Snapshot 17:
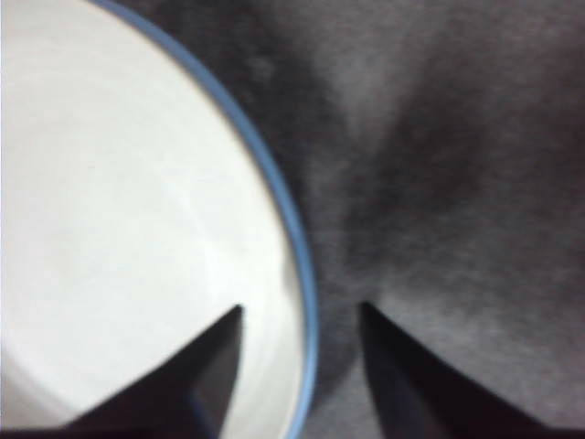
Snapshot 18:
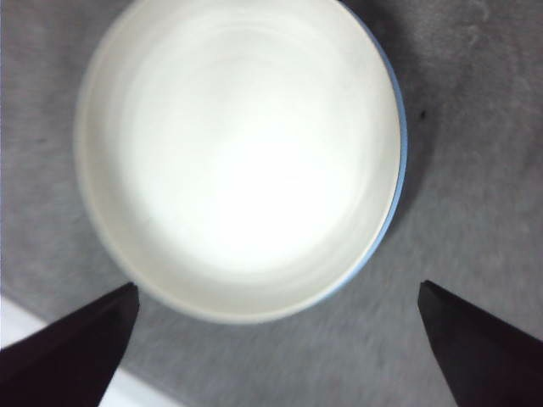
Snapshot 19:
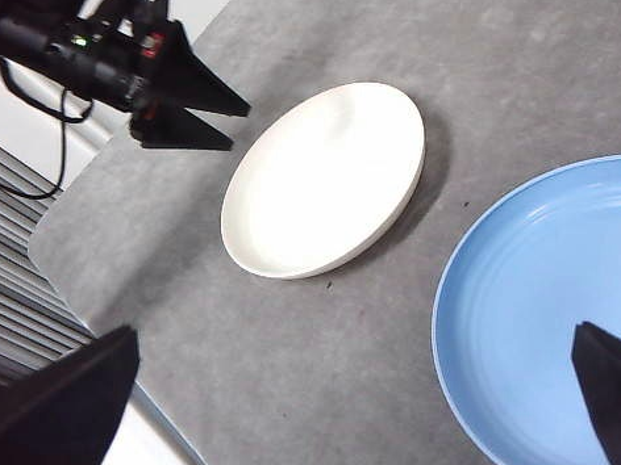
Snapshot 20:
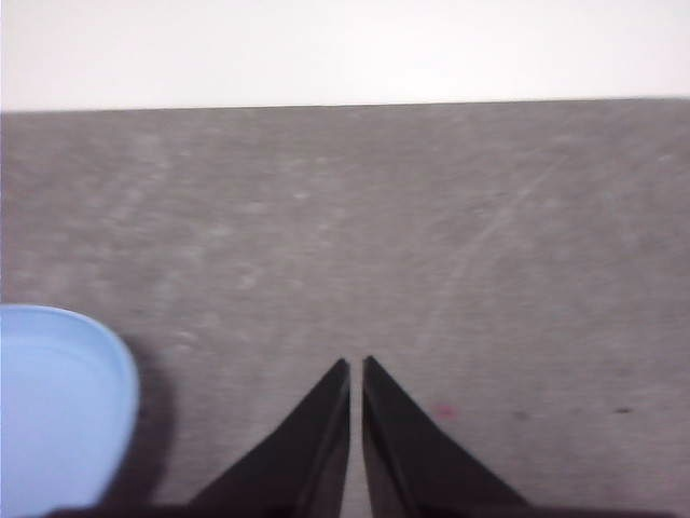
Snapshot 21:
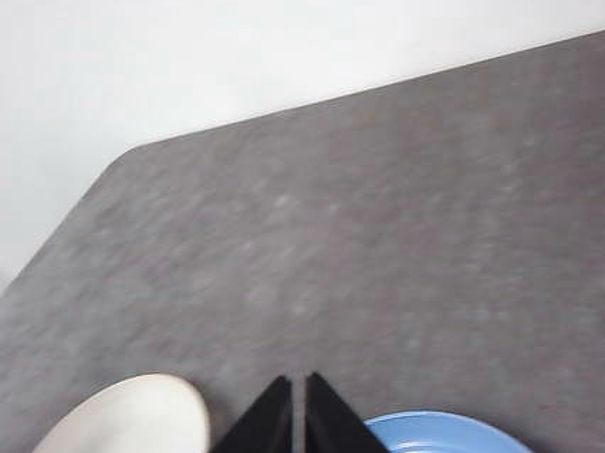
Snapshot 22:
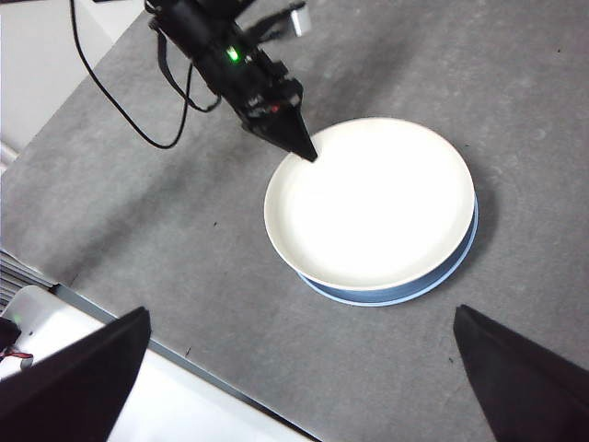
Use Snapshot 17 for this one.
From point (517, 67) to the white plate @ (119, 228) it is 5 inches.
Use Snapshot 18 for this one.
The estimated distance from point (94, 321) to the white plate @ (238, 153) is 7 inches.
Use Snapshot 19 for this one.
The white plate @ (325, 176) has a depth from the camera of 21 inches.
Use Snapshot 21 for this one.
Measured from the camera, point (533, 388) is 16 inches away.
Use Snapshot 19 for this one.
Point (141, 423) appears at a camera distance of 20 inches.
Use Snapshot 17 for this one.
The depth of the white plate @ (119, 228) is 6 inches.
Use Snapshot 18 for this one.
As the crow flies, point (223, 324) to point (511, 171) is 8 inches.
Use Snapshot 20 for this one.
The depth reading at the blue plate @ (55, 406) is 10 inches.
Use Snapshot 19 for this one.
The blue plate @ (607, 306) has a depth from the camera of 13 inches.
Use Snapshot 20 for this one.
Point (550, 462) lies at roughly 9 inches from the camera.
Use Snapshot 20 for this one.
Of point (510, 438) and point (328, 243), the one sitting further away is point (328, 243).
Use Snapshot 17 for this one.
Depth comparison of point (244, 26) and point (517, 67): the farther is point (244, 26).
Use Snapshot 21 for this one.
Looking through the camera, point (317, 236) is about 25 inches away.
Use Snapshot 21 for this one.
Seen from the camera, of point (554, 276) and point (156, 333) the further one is point (156, 333).
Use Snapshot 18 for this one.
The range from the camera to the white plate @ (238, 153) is 10 inches.
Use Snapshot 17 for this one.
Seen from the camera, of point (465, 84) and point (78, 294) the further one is point (78, 294).
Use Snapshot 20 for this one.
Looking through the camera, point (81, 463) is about 9 inches away.
